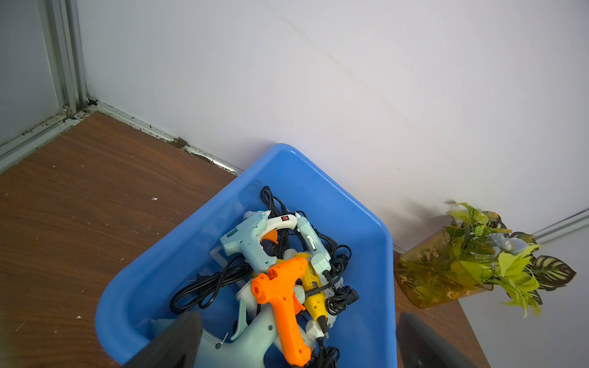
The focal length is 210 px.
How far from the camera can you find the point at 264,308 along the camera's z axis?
280mm

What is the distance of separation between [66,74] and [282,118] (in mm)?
381

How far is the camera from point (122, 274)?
6.70 inches

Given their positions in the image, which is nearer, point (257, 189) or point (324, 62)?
point (324, 62)

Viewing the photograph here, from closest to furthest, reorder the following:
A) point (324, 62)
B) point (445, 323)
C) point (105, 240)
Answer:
point (105, 240)
point (324, 62)
point (445, 323)

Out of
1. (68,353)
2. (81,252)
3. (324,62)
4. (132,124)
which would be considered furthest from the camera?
(132,124)

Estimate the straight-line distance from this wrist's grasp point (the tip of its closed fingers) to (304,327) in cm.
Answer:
25.4

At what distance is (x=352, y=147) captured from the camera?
1.539 ft

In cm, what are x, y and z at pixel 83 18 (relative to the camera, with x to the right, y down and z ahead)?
(-34.2, -27.4, 33.6)

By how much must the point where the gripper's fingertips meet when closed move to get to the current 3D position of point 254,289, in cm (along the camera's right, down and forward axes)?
(-5.0, 5.6, 16.2)

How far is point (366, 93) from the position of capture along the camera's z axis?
0.390 m

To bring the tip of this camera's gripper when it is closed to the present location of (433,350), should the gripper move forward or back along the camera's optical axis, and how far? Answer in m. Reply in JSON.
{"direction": "back", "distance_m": 0.027}

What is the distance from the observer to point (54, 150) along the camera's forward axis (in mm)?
316

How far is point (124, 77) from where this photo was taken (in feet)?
1.291

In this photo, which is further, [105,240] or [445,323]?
[445,323]

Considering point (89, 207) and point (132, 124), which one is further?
point (132, 124)

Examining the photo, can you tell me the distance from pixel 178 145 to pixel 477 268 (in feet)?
2.309

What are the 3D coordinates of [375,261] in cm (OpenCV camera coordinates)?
(15.7, 11.4, 40.3)

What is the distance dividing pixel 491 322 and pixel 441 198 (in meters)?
0.454

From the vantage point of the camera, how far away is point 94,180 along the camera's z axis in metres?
0.321

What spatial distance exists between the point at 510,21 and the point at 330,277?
45.6 centimetres

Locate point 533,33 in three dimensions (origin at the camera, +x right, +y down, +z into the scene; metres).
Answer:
(0.367, -0.239, 0.318)

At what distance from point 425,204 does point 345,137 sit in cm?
30.4

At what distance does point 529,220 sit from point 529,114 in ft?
1.152

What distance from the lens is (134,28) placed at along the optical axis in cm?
34.3

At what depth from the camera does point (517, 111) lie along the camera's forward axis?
0.393 m

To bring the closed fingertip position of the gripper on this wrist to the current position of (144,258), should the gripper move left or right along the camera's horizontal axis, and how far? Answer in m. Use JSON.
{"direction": "left", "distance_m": 0.136}
